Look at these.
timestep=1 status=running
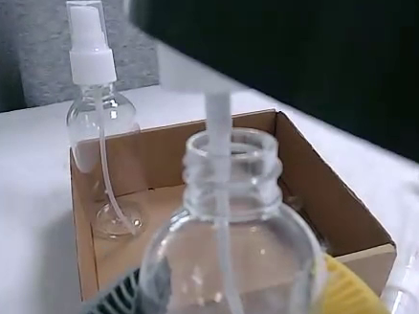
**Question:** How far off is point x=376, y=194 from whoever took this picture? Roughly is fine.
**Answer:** 13 in

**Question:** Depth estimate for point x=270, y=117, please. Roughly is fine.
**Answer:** 14 in

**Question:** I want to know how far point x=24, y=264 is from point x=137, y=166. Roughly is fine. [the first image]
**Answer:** 4 in

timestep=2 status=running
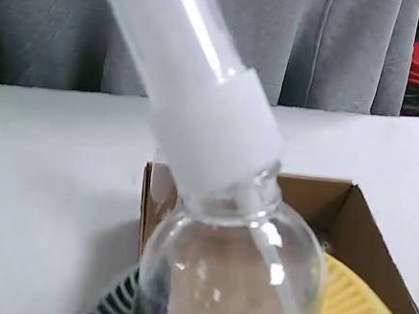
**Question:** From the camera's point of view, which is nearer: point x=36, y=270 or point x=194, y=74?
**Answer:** point x=194, y=74

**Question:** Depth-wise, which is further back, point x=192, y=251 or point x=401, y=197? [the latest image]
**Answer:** point x=401, y=197

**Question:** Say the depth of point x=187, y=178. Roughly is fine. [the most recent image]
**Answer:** 3 in

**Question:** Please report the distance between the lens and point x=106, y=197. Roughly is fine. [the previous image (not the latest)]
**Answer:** 12 in

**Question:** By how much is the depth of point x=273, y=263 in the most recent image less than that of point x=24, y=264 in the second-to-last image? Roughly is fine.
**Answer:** 8 in

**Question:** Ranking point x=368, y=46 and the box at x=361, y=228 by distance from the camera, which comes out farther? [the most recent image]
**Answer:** point x=368, y=46

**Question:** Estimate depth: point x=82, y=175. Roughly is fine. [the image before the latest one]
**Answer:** 11 in

